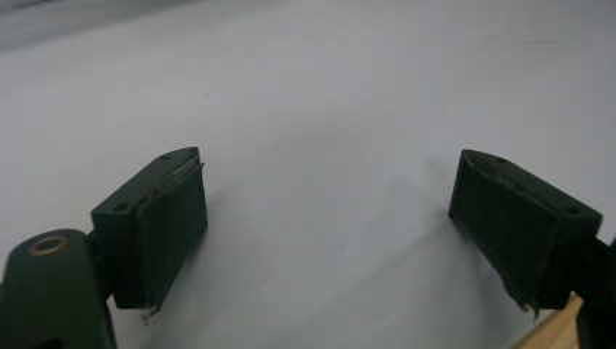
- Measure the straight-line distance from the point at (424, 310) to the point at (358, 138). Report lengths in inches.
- 2.5 in.
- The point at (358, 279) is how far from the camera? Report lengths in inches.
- 3.7 in.
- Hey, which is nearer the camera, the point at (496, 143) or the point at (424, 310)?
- The point at (424, 310).
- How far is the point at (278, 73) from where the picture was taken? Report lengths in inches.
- 5.6 in.
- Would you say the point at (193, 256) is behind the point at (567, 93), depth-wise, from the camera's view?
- No.
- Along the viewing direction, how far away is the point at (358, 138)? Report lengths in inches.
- 4.8 in.
